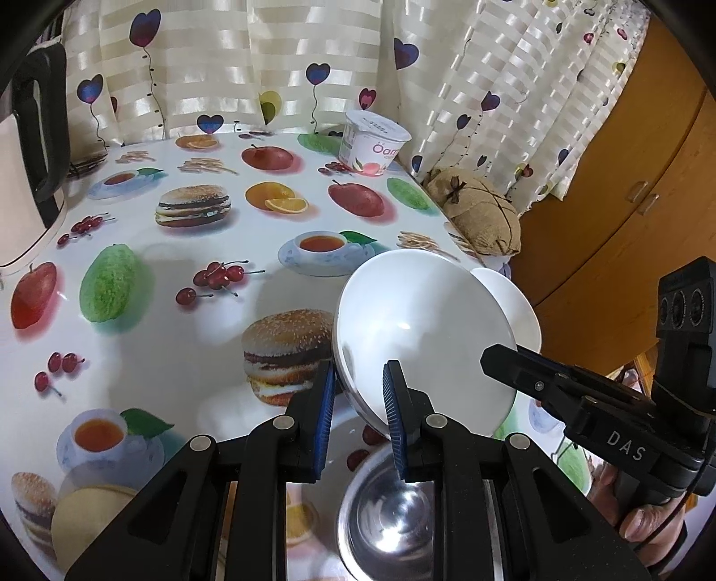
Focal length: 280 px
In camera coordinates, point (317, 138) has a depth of 46.1 centimeters.
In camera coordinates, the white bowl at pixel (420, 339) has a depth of 17.7 centimeters.
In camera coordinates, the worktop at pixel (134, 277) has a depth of 19.4 centimeters.
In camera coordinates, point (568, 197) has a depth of 69.2 centimeters.
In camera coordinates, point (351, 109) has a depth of 44.1 centimeters.
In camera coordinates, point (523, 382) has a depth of 11.8 centimeters.
